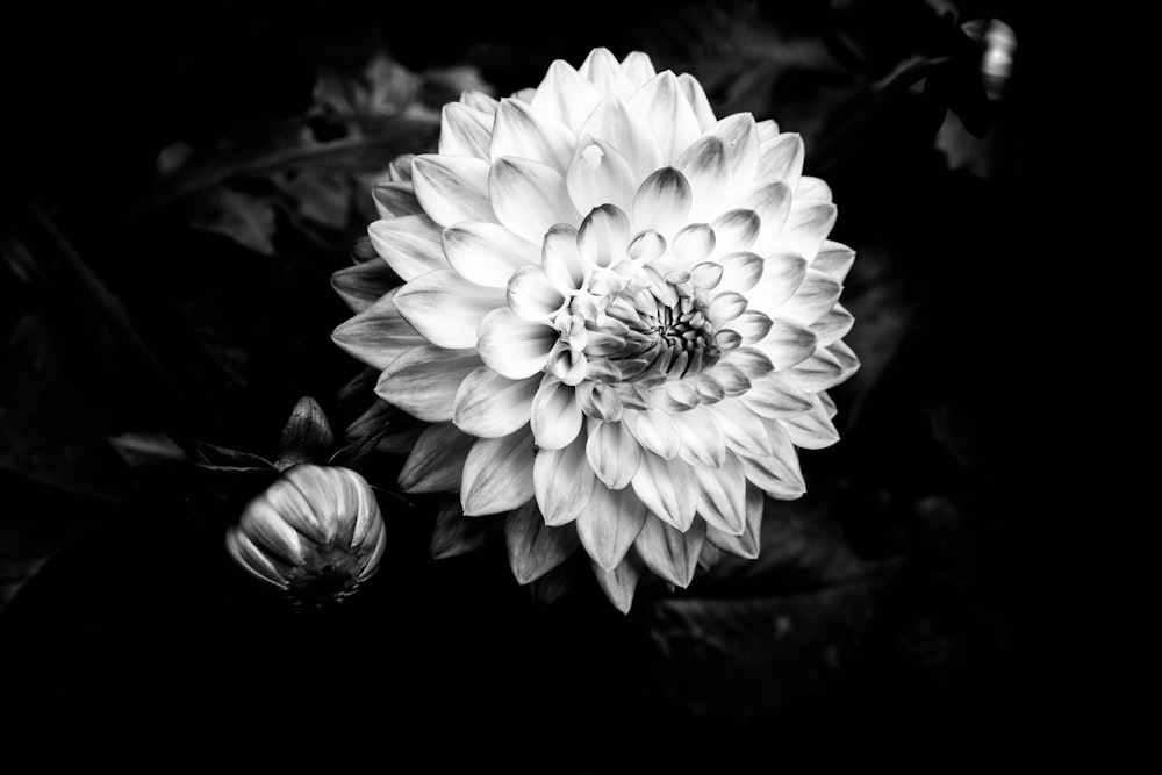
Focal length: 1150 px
What's the grasp width for the flower petal near (446, 307)? Tell me briefly.
Answer: The flower petal near (446, 307) has a width of 15 mm.
For a 55 mm opening, is the layered petal rosette narrow enough?
Answer: no
